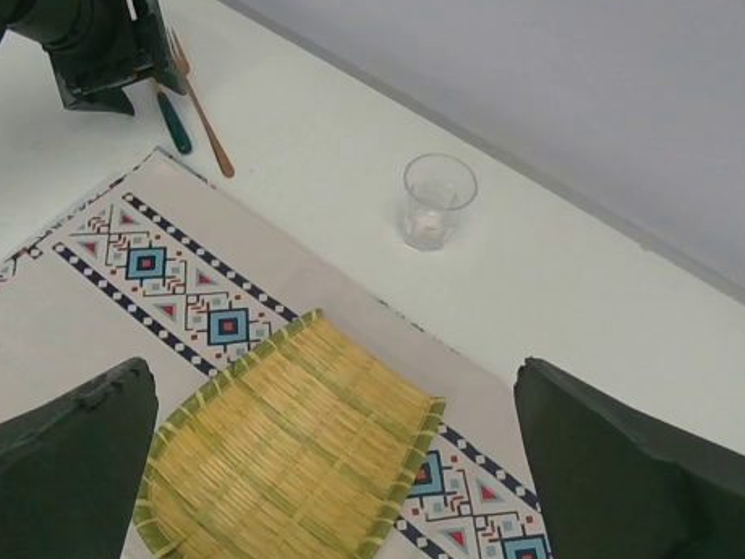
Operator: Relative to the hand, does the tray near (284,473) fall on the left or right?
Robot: left
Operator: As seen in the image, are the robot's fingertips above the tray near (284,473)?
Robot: yes
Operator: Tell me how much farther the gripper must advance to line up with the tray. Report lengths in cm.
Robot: 11.0
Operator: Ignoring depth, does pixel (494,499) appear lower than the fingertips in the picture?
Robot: yes
